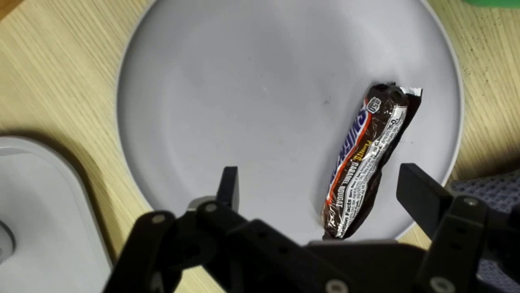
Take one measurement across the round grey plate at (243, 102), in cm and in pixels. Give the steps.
Actual size ≈ 26.6 cm
Edge pixels: (118, 121), (462, 121)
Apparent size = 462 - 118 = 344 px
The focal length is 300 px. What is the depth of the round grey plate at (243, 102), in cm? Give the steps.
Distance from the camera = focal length * actual size / apparent size = 300 * 26.6 / 344 = 23.2 cm
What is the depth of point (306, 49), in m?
0.221
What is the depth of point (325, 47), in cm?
21.9
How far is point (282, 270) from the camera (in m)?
0.076
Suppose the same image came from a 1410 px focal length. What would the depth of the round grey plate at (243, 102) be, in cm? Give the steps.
Distance from the camera = focal length * actual size / apparent size = 1410 * 26.6 / 344 = 109.0 cm
